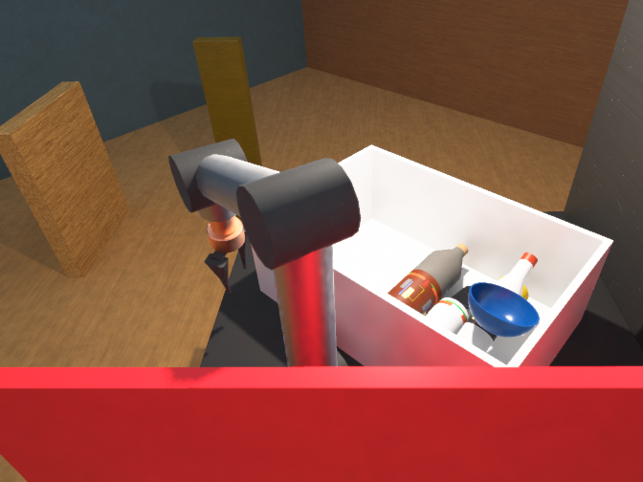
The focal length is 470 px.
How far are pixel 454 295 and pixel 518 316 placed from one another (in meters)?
0.216

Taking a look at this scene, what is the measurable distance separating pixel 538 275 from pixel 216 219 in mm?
684

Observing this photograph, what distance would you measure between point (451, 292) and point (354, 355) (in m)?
0.288

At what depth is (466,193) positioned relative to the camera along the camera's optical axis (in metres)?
1.029

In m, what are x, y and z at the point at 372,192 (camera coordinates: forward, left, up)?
(1.261, -0.138, 0.130)

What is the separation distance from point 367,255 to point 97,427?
83.1cm

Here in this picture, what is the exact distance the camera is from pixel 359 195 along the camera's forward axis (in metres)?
1.227

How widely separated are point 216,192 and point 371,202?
71.6 centimetres

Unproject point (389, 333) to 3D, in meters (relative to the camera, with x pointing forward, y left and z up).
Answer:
(0.807, -0.118, -0.159)

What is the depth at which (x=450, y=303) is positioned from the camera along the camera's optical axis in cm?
94.3

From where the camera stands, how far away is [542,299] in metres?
1.015

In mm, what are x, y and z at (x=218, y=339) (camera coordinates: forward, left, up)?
(1018, 216, -207)

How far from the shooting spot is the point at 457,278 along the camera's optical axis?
40.47 inches

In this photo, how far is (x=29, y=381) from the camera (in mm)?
405

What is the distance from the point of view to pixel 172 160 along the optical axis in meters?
0.705

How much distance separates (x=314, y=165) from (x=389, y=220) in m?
0.806

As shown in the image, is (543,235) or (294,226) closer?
(294,226)

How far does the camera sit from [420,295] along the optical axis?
954 mm

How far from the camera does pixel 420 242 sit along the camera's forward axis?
121.7cm
